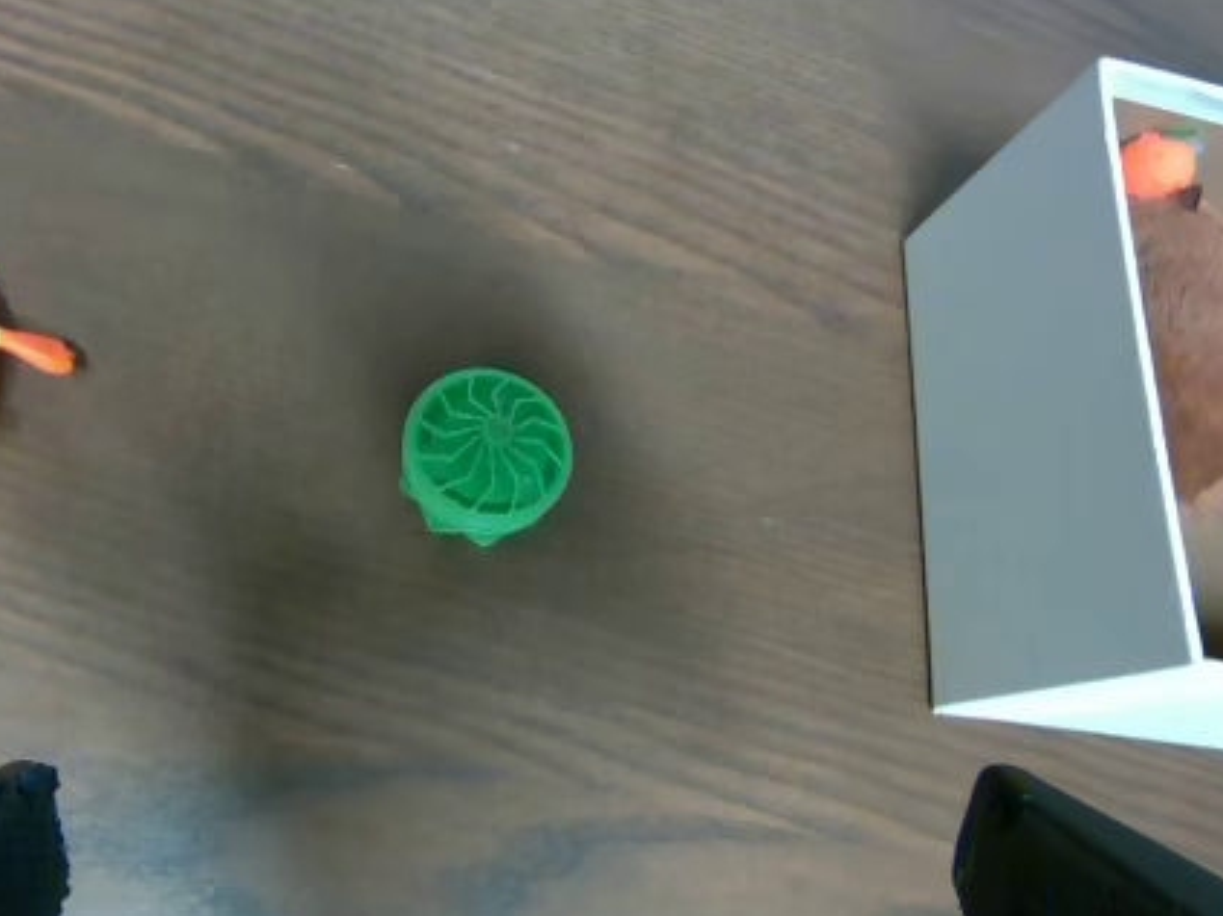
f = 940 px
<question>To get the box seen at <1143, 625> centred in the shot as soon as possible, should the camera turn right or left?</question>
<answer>right</answer>
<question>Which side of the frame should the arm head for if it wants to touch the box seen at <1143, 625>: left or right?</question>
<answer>right</answer>
